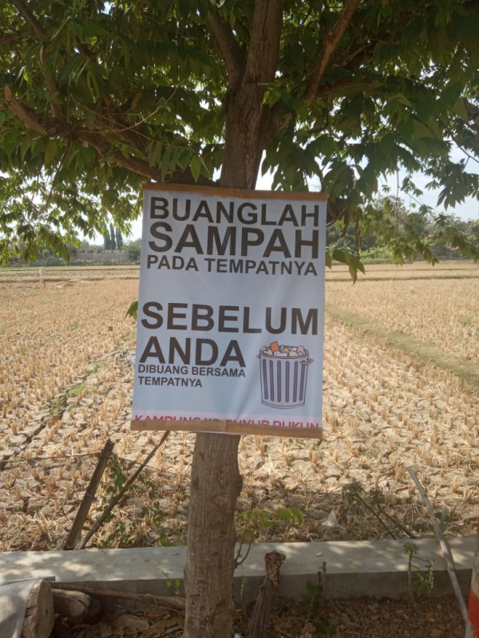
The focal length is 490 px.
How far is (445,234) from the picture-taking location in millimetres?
4184

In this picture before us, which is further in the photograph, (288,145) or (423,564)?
(423,564)

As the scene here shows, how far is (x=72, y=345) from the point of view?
9.53 meters

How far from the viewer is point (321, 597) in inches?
104

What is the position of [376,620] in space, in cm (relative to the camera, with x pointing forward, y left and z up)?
(254, -71, -157)

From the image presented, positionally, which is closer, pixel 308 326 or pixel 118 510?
pixel 308 326

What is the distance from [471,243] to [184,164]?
3600 millimetres

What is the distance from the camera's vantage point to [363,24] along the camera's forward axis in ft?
7.55

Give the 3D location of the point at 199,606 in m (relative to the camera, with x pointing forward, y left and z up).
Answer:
(2.27, 0.19, -1.33)

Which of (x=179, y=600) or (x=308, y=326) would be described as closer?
(x=308, y=326)

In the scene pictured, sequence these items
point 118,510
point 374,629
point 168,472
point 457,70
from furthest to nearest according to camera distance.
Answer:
point 168,472
point 118,510
point 374,629
point 457,70

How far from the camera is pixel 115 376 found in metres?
7.73

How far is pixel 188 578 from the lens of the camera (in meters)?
2.30

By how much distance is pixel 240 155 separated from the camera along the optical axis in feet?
6.93

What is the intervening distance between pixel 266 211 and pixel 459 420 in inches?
192

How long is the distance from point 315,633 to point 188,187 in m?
2.26

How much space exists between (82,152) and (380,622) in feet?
8.86

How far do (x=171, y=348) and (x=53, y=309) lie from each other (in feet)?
40.4

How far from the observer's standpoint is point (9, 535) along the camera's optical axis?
3.49 metres

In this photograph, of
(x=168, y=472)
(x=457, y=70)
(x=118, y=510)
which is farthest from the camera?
(x=168, y=472)

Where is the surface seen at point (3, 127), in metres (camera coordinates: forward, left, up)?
(2.08, 1.00, 0.81)

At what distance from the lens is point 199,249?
6.87 feet

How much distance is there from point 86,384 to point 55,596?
16.4 feet
